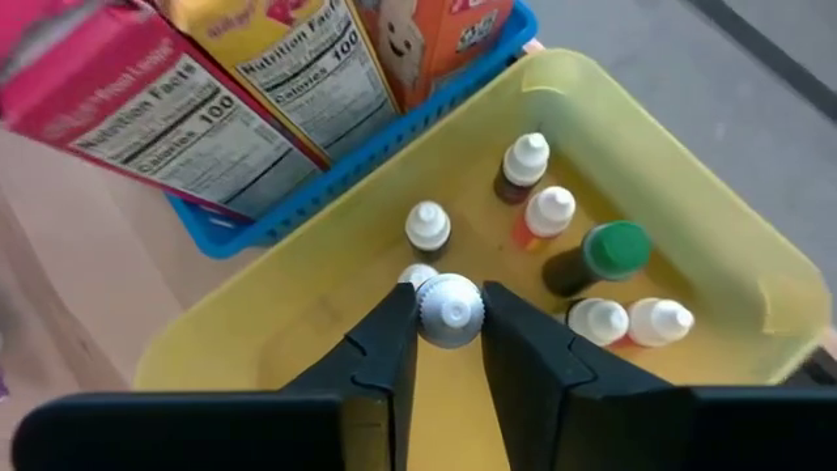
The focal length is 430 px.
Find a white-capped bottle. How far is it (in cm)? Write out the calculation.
Pixel: (450, 310)
Edges: (447, 274), (455, 348)
Apparent size = sqrt((455 - 447)^2 + (348 - 274)^2) = 74 px
Actual size ≈ 1.6 cm
Distance = focal length * actual size / apparent size = 430 * 1.6 / 74 = 9.3 cm
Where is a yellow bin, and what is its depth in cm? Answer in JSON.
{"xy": [733, 262], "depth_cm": 14.2}
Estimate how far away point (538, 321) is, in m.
0.082
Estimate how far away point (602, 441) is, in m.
0.050
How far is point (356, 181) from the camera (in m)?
0.159
